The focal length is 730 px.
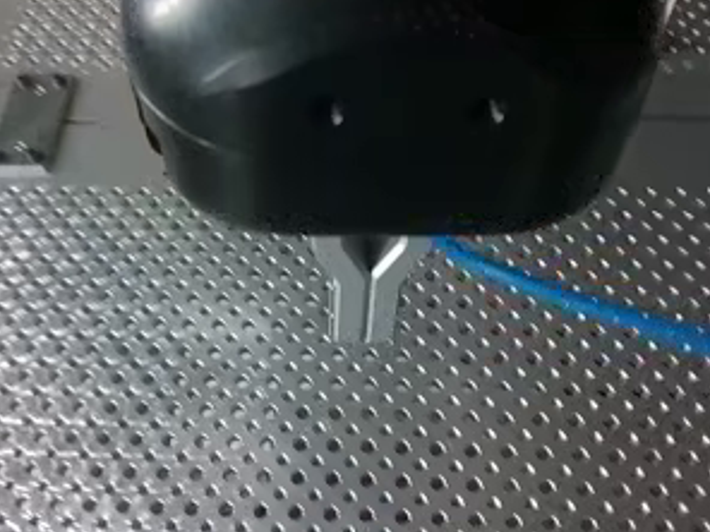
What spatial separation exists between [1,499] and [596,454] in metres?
0.346

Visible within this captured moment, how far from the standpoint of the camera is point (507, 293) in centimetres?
48.1

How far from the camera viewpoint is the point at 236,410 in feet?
1.452

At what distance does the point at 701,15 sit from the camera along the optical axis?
0.614 metres

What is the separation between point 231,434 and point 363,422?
80 millimetres

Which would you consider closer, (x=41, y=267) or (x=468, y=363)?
(x=468, y=363)

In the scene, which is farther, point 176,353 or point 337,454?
point 176,353

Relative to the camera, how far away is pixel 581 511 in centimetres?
40.6

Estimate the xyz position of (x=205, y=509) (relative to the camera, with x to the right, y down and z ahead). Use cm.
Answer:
(-8.5, 13.9, 40.8)

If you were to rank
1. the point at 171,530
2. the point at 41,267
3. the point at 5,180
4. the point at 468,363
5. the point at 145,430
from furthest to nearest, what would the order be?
1. the point at 5,180
2. the point at 41,267
3. the point at 468,363
4. the point at 145,430
5. the point at 171,530

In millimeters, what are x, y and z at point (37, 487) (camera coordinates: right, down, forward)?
(-187, 131, 416)

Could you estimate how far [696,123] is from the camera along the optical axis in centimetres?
55.5

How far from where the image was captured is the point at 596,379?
0.449 m

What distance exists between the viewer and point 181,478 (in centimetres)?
41.7

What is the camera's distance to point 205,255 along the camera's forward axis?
1.643 feet

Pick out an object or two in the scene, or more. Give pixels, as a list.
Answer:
- cable (622, 324)

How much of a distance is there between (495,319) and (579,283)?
0.062 m

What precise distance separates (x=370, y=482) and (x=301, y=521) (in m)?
0.046
